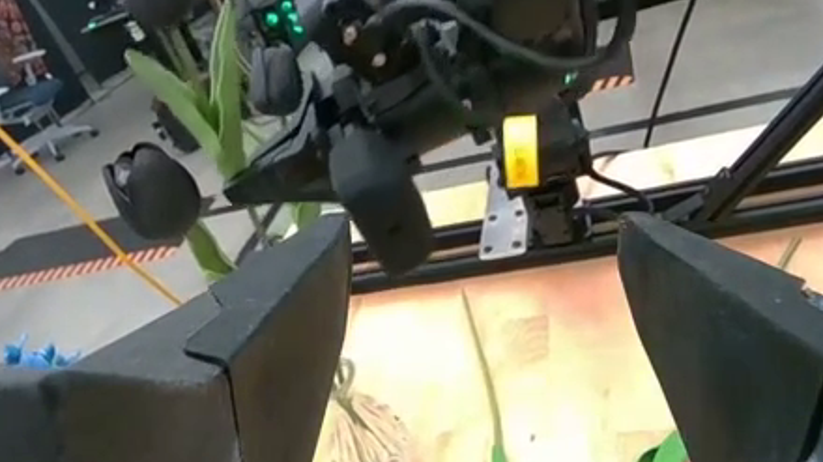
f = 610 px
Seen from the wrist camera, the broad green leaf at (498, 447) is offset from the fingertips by 1.6 inches to the right.
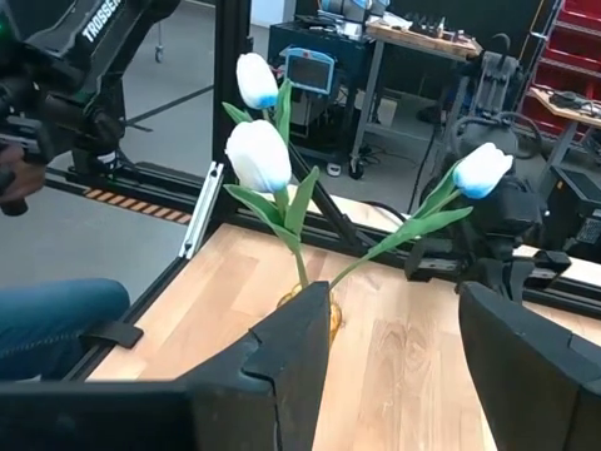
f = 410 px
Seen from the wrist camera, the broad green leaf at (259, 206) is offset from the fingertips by 3.1 inches to the left.
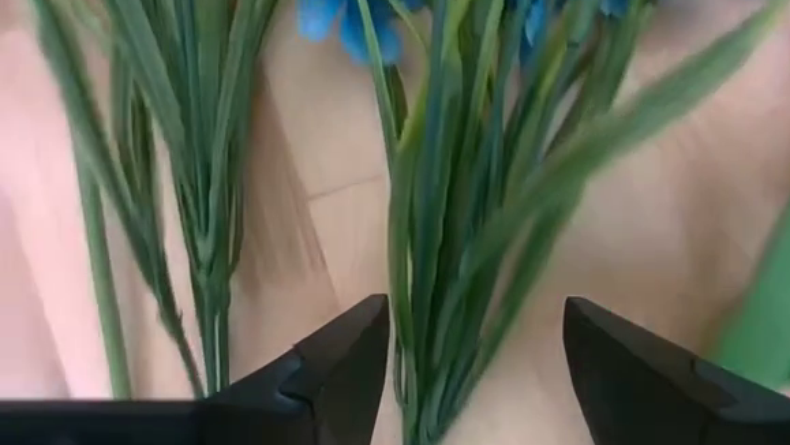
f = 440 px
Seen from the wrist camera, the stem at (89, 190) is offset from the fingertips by 4.6 inches to the left.
